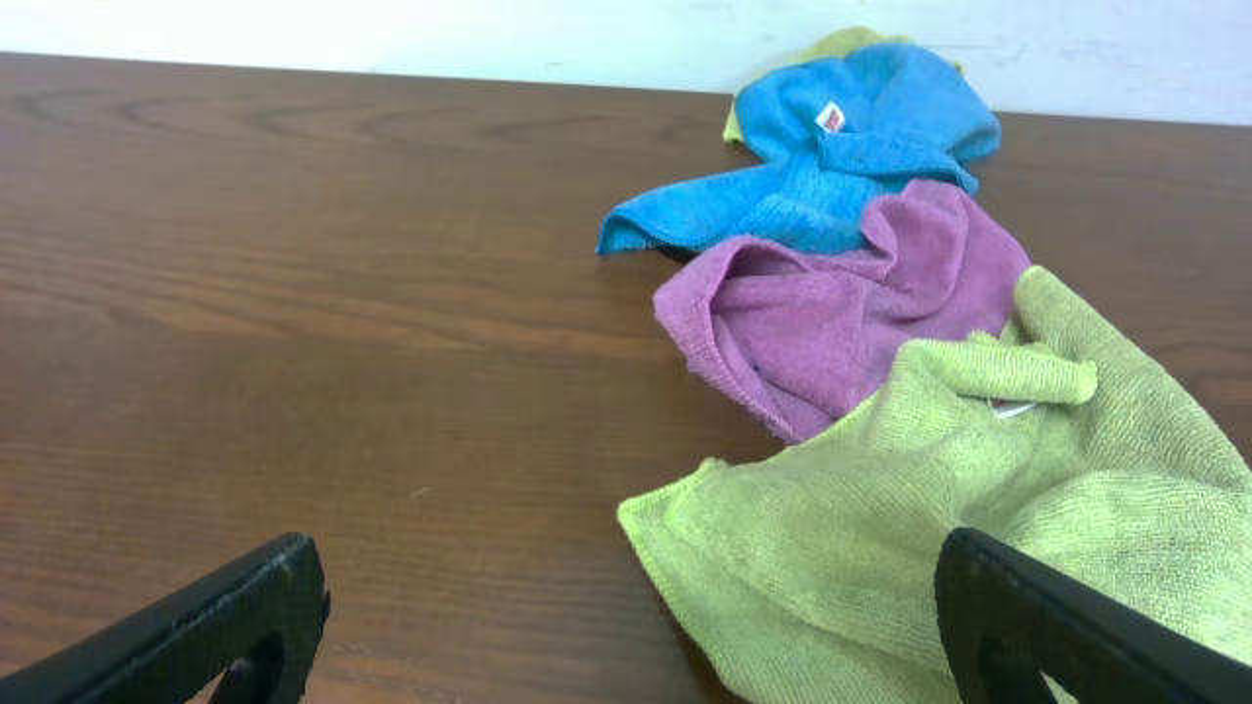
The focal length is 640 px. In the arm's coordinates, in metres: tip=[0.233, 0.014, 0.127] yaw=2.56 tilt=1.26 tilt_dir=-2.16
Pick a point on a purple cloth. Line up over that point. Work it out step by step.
Purple cloth: at (789, 323)
Spot straight below the gripper: below the image
Offset right in the image ≈ 0.078 m
Offset up in the image ≈ 0.176 m
Image right, in the arm's axes = (cos(yaw), sin(yaw)) = (cos(2.56), sin(2.56)) = (-0.836, 0.549)
Image up, in the arm's axes = (-sin(yaw), cos(yaw)) = (-0.549, -0.836)
Move = offset right × image right + offset up × image up = 0.078 × (-0.836, 0.549) + 0.176 × (-0.549, -0.836) = (-0.162, -0.104) m
Target = tip + move = (0.233, 0.014) + (-0.162, -0.104) = (0.071, -0.090) m
Length of the move = √((-0.162)² + (-0.104)²) = 0.193 m
Lined up before moving (within 0.02 m)? 0.193 ≥ 0.02, so no
